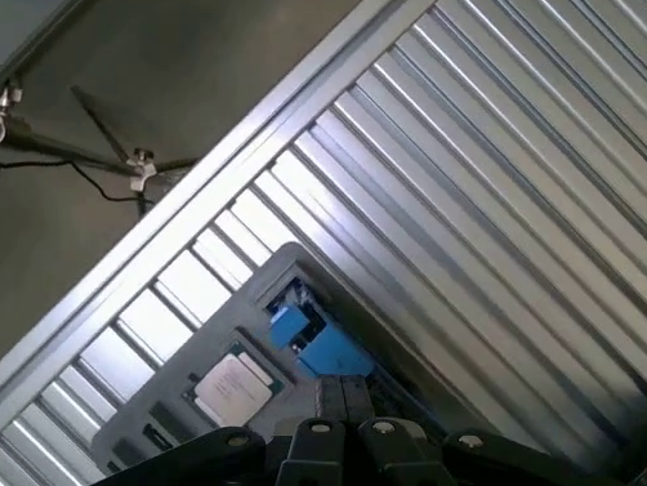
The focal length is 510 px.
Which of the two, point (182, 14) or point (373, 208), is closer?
point (373, 208)

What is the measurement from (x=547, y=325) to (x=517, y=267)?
0.155 ft

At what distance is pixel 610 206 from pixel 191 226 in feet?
0.983

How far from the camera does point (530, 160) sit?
366 millimetres

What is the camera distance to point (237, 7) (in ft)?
3.836

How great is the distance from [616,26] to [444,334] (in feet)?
0.836

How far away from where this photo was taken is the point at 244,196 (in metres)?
0.359

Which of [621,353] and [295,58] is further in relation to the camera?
[295,58]

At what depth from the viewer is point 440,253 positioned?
365mm

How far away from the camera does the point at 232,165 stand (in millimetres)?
358

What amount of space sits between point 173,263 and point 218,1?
3.306 feet

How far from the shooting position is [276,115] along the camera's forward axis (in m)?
0.360

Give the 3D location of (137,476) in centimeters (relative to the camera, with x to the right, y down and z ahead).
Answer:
(-3.3, 4.1, 8.8)

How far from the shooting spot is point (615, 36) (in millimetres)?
370

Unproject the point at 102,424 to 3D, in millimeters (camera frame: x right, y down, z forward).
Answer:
(-158, 130, 356)

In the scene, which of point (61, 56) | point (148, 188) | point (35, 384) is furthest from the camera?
point (61, 56)

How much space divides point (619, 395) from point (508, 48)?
263 mm

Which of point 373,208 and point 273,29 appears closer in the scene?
point 373,208

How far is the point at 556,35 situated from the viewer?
36.7cm

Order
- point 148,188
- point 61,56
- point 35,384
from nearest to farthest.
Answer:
1. point 35,384
2. point 148,188
3. point 61,56

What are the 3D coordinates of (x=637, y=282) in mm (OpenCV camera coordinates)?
(225, 29, 371)

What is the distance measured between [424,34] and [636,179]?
184mm

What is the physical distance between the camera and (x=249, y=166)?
0.358 m
